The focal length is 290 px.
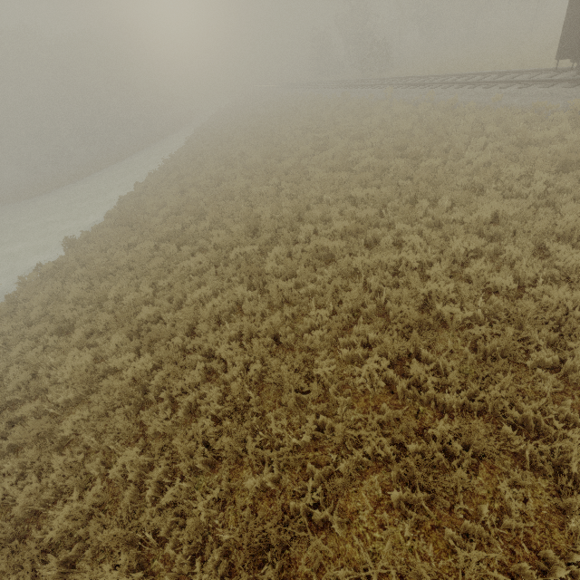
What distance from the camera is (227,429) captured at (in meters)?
4.99

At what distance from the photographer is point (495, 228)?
7215mm

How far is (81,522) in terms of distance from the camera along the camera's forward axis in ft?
15.6

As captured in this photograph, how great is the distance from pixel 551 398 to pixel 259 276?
6564mm

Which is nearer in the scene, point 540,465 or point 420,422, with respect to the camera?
point 540,465

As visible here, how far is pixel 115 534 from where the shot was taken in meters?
4.15

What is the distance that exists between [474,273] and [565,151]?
6171 mm

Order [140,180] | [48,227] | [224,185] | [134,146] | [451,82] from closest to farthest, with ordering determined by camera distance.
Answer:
1. [224,185]
2. [451,82]
3. [48,227]
4. [140,180]
5. [134,146]

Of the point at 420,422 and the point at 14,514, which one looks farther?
the point at 14,514

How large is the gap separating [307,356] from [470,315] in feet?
10.5

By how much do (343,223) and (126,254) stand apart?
9218 mm

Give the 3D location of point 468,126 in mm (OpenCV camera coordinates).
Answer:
(7436, -6830, 12109)

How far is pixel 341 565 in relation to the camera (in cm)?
367

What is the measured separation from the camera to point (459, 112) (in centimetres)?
1360

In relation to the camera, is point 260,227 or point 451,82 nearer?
point 260,227

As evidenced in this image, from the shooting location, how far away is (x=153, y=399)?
6301 millimetres

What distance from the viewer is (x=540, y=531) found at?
11.2 feet

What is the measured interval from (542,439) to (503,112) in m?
13.6

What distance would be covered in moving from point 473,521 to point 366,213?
24.9 feet

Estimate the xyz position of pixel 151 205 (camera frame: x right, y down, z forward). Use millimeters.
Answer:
(-7953, -4876, 16688)

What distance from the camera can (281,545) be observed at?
12.9ft

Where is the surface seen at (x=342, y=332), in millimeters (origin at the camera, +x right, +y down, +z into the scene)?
(1148, 929, 6391)

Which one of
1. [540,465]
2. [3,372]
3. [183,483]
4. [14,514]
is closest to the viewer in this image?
[540,465]
